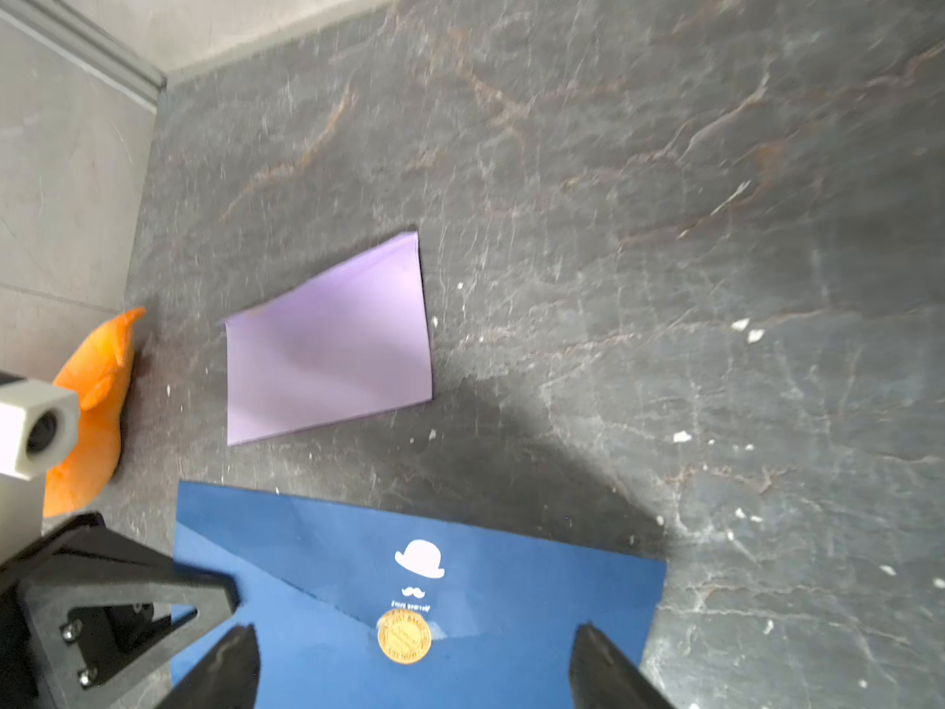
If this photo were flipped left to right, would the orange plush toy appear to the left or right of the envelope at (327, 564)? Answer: right
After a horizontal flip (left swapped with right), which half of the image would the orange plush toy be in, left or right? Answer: right
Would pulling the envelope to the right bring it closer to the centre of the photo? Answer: yes
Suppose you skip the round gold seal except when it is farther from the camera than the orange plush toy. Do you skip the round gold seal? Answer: yes
